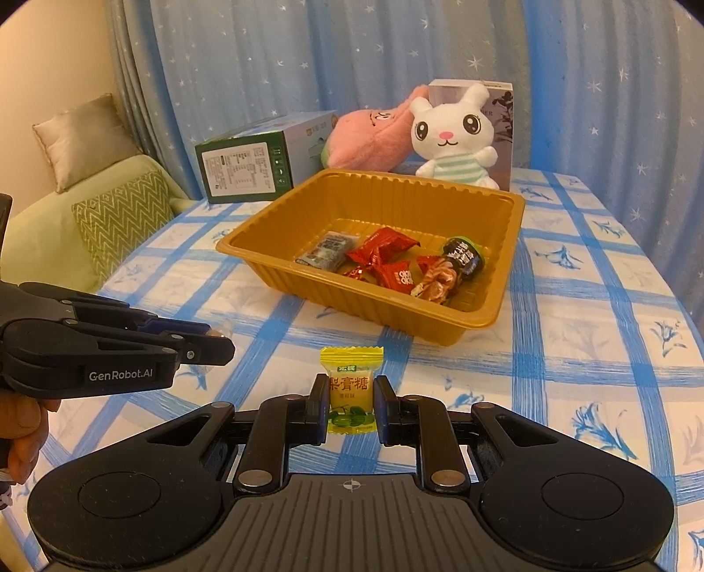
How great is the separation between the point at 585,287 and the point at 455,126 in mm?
265

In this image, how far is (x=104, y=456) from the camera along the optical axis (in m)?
0.052

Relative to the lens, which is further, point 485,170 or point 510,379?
point 485,170

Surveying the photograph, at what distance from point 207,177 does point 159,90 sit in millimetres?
953

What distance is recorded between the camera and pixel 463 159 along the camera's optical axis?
1.318ft

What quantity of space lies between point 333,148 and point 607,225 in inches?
18.67

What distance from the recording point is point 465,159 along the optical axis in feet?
1.314

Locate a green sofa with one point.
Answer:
(57, 229)

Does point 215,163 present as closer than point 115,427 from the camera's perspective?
No

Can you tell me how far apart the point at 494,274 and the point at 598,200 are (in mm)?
442

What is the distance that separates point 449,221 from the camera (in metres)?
0.373

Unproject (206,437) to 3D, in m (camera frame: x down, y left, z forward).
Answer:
(0.032, 0.035, 0.069)

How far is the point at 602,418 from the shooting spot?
0.612 feet

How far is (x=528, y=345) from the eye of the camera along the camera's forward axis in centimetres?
25.5

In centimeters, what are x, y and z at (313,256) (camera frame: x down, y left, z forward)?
(-5.1, 4.1, 35.1)

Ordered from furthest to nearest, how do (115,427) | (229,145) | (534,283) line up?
1. (229,145)
2. (534,283)
3. (115,427)

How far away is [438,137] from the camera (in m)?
0.402

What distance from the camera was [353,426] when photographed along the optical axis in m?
0.134
